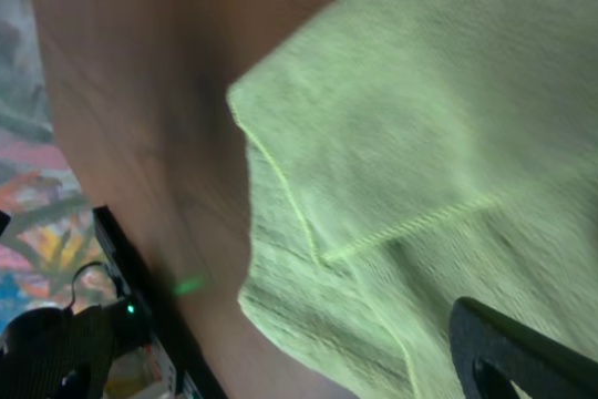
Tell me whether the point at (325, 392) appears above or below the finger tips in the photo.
In the photo, the point at (325, 392) is below the finger tips.

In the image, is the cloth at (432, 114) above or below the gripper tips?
The cloth at (432, 114) appears above the gripper tips in the image.

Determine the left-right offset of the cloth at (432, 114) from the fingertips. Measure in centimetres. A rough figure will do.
Estimate: 6 cm right.

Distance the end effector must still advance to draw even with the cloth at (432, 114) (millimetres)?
61 mm more.

